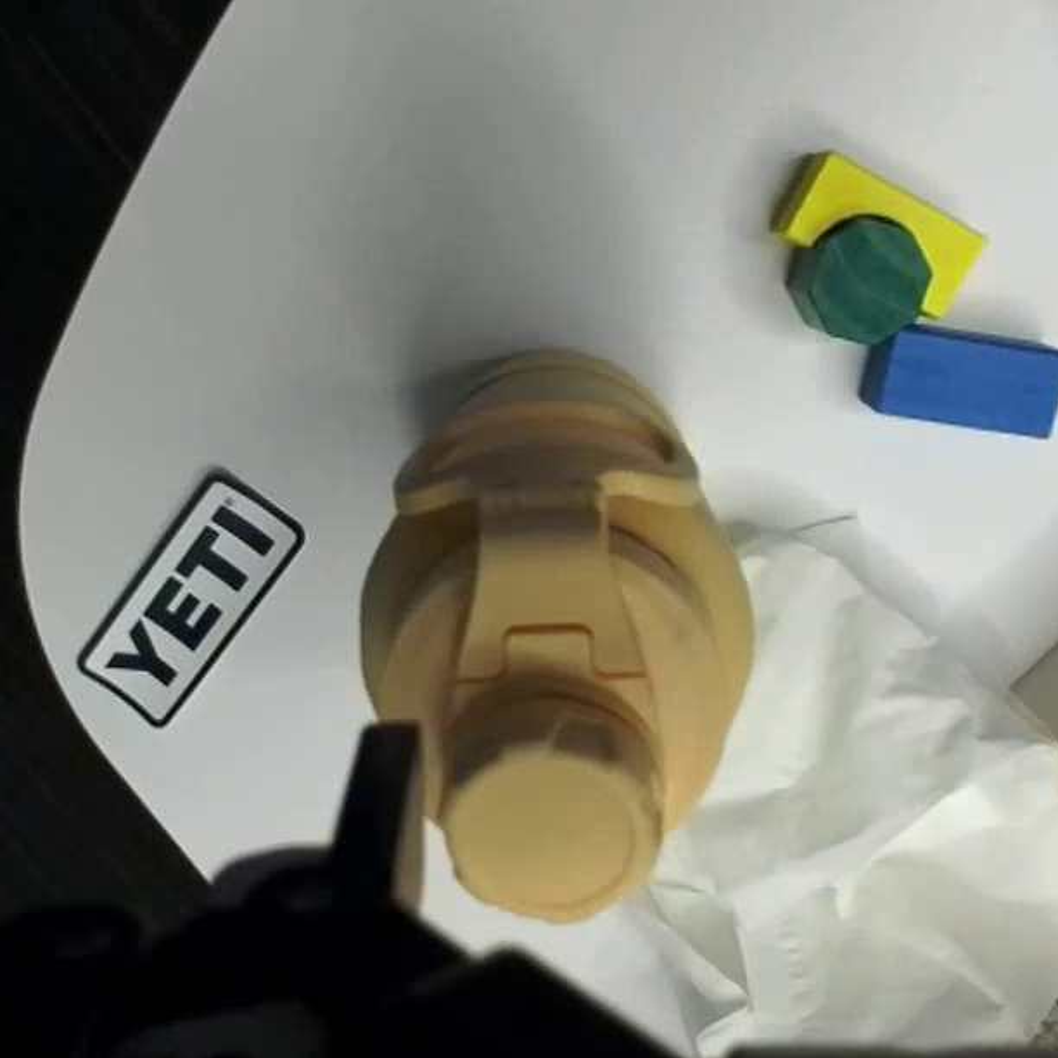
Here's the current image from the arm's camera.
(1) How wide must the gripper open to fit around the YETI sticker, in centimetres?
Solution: About 4.2 centimetres
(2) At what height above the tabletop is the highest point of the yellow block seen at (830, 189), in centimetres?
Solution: About 3.0 centimetres
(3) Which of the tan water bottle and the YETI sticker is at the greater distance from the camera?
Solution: The YETI sticker
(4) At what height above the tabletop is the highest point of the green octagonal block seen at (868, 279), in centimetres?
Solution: About 4.2 centimetres
